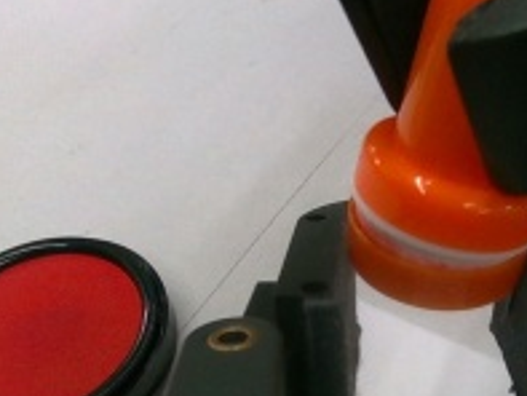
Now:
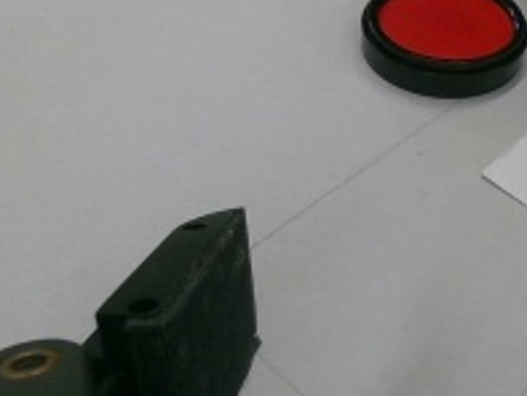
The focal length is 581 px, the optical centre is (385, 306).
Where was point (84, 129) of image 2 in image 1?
out of view
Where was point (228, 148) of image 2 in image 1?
out of view
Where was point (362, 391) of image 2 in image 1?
out of view
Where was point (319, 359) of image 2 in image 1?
out of view
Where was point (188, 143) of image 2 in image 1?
out of view
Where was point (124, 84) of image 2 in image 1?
out of view
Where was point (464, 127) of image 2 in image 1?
out of view
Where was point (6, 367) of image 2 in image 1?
on the gripper
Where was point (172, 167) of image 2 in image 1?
out of view
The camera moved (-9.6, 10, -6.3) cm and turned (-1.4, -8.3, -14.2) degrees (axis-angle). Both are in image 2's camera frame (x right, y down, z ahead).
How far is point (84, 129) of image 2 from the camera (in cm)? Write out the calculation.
Same point in image 1: out of view, so can't triangulate
Estimated depth ~ 20.7 cm
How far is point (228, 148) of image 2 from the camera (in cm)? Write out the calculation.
Same point in image 1: out of view, so can't triangulate
Estimated depth ~ 20.6 cm
